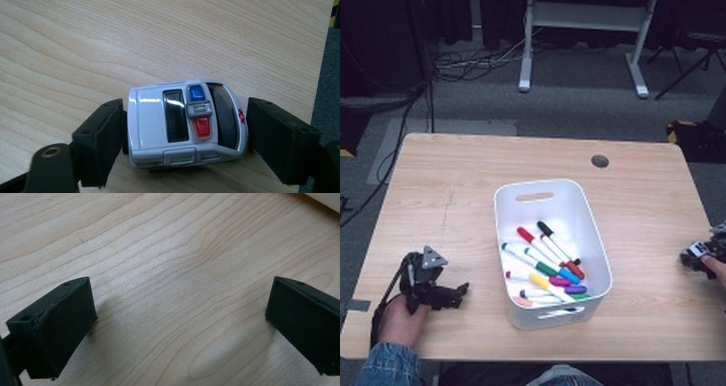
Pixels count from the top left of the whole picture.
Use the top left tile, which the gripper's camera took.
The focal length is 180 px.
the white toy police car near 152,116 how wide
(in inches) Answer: about 2.0 inches
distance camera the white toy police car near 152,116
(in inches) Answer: about 2.7 inches
